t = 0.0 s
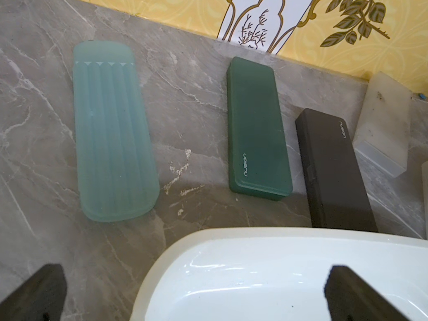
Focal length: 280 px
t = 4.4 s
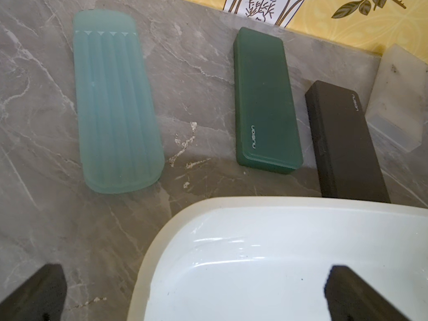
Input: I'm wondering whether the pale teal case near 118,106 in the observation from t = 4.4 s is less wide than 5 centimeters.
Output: No.
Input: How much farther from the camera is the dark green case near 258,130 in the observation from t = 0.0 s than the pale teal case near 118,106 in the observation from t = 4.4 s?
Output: 5.0 centimeters.
